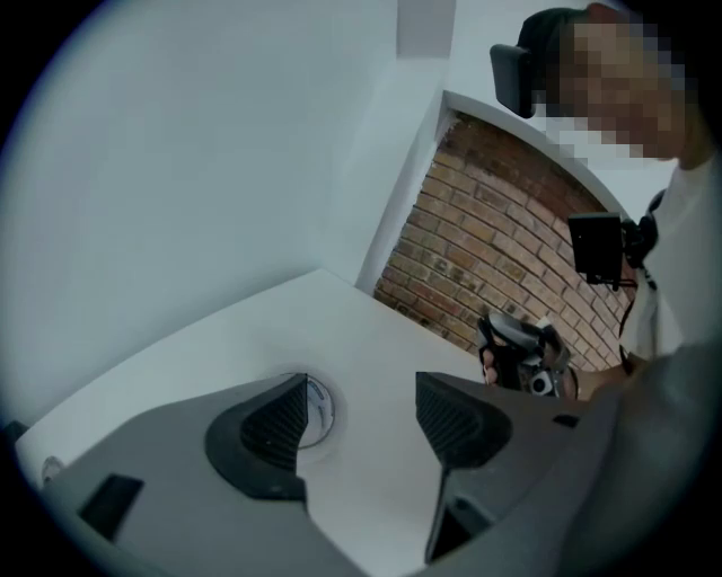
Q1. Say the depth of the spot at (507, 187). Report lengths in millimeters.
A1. That's 423 millimeters.

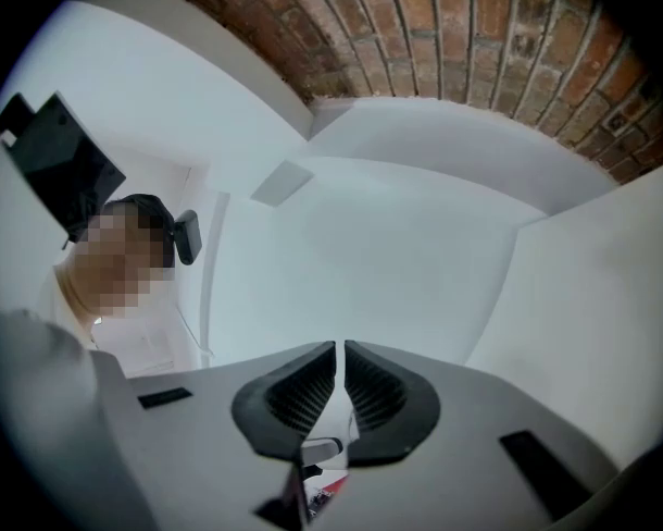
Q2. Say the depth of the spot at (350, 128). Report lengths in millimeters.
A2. That's 384 millimeters.

